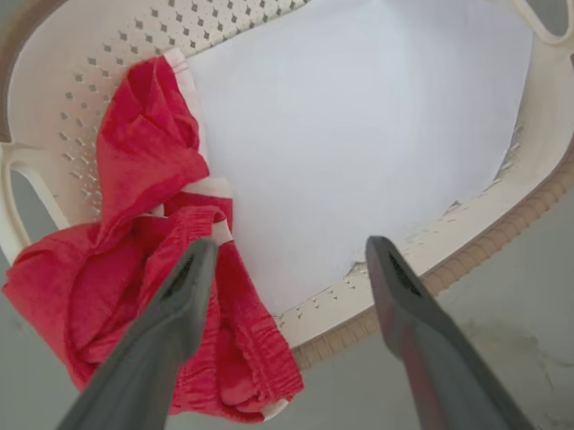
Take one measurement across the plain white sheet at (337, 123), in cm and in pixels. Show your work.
Real span ≈ 21.0 cm
Opposite edges: (233, 191), (512, 11)
Span in pixels = √((512 − 233)² + (191 − 11)²) = 332 px
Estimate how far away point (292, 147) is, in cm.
28.1
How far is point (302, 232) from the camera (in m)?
0.269
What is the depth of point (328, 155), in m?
0.278
